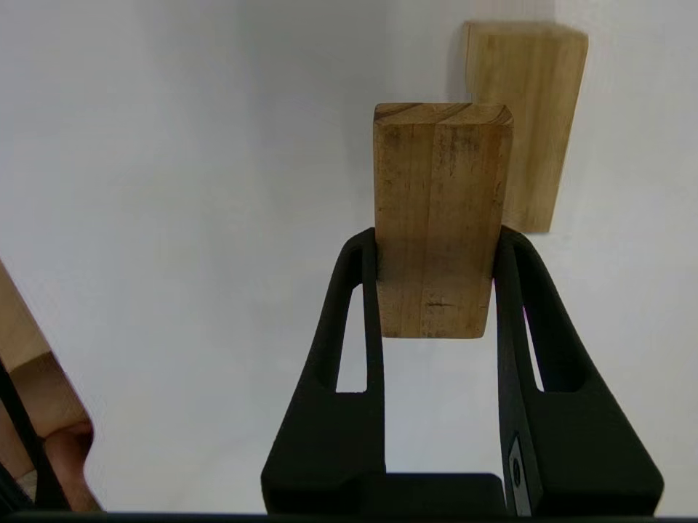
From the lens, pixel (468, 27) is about 175 mm away.
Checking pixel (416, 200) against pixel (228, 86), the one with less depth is pixel (416, 200).
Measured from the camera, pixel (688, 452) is 292 mm away.
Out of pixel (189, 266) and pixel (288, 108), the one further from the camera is pixel (189, 266).
